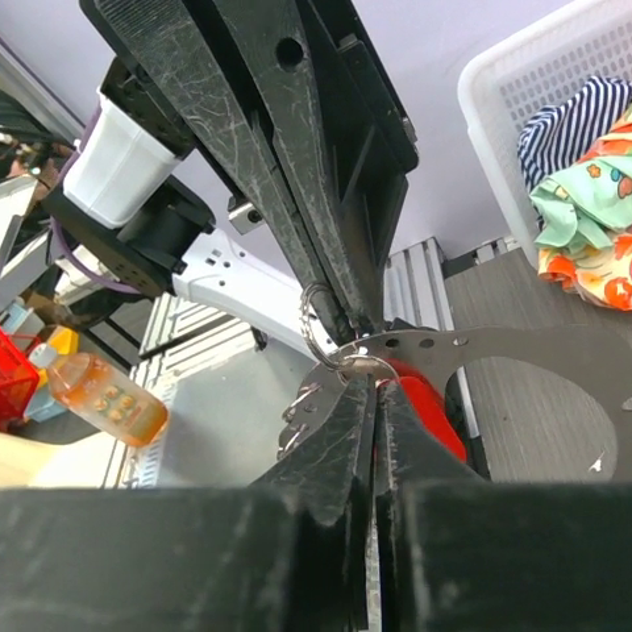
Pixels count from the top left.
### Tell me if the orange bottle at pixel 92,389 would slide into a 0.1 m opening without touching the sides. (yes/no)
Yes

### Give the true size of the orange bottle at pixel 92,389 along its longest axis. I need it in m. Roughly is fine.
0.20 m

